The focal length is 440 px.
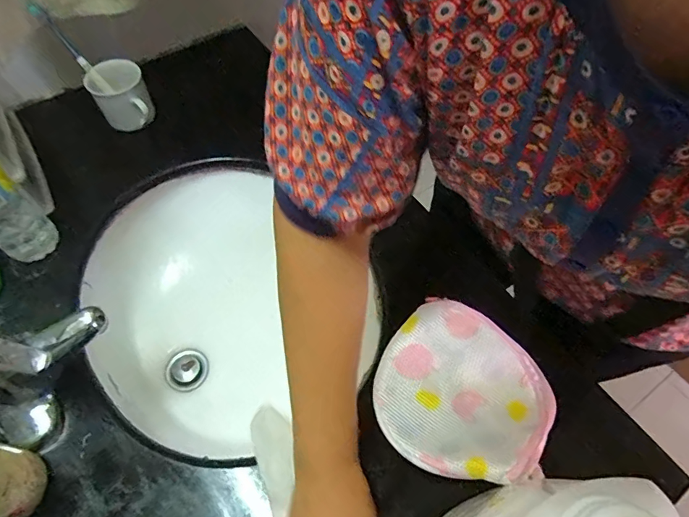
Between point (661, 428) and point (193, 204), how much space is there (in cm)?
145.4

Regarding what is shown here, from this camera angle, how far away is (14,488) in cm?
38.8

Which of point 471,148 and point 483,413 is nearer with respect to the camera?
point 471,148

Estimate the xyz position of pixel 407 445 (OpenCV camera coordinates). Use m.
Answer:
(0.062, 0.183, 0.433)

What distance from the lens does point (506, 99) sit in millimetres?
249

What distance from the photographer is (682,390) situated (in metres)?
1.348

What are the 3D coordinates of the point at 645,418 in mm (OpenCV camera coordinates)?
(919, 487, 1352)

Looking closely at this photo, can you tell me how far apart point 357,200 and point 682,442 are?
1442 millimetres

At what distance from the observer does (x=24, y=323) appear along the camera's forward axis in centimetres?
55.0

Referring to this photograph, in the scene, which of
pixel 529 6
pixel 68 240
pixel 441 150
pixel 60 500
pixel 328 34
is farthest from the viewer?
pixel 68 240

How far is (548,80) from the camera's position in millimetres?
225

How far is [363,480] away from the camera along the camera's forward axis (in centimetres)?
40.2

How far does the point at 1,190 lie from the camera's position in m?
0.501

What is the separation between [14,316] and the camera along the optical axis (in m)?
0.550

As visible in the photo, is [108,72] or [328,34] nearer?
[328,34]

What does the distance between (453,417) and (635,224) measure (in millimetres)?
281

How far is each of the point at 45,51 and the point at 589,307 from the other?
841mm

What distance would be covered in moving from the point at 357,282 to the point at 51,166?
0.554m

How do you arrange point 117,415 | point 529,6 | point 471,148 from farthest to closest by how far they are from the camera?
point 117,415, point 471,148, point 529,6

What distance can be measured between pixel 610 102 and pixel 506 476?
0.321 metres

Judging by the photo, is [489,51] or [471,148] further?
[471,148]

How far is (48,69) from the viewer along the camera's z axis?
72.0cm

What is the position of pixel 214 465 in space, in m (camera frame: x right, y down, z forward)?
(-0.133, 0.212, 0.455)
